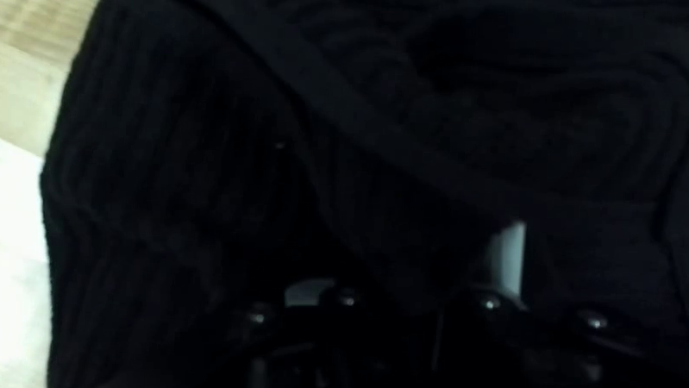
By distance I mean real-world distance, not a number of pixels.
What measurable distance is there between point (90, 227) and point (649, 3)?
161mm

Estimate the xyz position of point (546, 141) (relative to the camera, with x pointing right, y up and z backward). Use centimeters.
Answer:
(4.6, 1.2, -15.4)

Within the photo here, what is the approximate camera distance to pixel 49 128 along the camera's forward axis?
0.180 metres

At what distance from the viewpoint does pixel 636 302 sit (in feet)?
0.550

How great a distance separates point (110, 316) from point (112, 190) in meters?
0.032

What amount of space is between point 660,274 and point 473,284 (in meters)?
0.056

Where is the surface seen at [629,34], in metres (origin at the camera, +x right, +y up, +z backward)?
(0.071, 0.040, -0.170)

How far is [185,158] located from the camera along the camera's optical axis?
153 millimetres

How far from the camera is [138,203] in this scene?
15.3cm

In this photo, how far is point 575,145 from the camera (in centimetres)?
15.5

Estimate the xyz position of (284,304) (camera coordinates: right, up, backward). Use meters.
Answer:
(-0.012, -0.023, -0.128)

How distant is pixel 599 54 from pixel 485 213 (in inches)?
2.39

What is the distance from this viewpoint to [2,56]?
0.181 meters

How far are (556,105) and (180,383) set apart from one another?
0.389ft

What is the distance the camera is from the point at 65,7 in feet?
0.610

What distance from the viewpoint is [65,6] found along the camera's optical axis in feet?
0.610

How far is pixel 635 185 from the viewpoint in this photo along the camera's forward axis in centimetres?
15.7

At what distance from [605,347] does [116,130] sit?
0.386 feet
